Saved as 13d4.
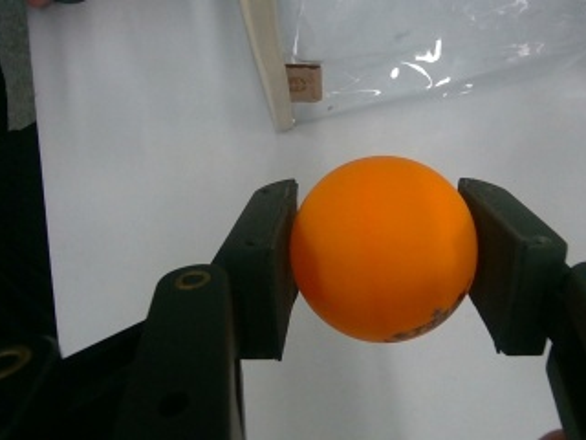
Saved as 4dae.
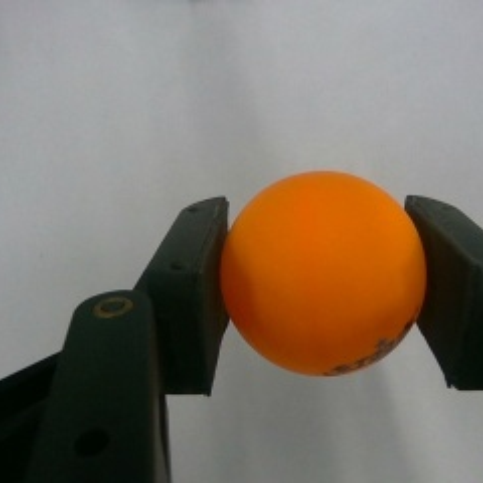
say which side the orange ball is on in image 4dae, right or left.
Right.
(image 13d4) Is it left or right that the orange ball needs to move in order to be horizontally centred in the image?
Left.
